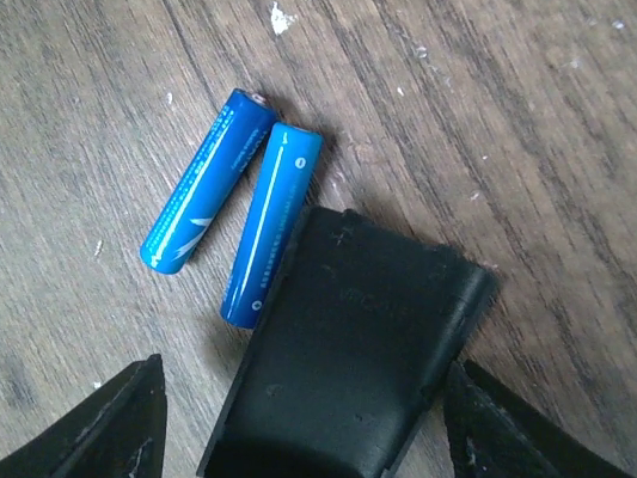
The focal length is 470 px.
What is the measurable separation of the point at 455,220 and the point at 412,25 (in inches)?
1.54

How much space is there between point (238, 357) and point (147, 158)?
0.052 meters

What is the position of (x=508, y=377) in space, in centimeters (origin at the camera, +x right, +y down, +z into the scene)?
(3.8, 2.8, 9.5)

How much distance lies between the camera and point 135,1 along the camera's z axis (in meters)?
0.103

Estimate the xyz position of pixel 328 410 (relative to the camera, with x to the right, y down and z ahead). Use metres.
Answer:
(0.002, 0.035, 0.095)

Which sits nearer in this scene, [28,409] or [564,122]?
[564,122]

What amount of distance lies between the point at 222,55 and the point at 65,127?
1.79 inches

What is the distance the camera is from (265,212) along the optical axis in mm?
94

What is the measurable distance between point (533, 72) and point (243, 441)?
0.094 metres

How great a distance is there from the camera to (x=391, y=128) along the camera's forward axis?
9.3 cm

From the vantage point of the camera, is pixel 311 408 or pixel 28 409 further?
pixel 28 409

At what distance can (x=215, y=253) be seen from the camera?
10.8 cm

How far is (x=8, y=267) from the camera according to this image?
0.125m

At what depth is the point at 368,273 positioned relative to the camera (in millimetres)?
91

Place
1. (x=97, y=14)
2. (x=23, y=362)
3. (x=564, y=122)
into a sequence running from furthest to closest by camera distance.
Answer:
(x=23, y=362) → (x=97, y=14) → (x=564, y=122)

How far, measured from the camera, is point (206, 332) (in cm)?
11.2

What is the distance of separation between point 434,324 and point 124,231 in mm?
76

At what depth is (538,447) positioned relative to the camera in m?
0.062

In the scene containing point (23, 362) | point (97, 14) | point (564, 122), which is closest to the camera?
point (564, 122)

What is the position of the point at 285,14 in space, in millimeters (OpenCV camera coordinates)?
(-7, -47, 95)

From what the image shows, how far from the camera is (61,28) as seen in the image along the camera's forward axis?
0.109 m

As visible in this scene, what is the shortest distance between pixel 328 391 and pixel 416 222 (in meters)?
0.038
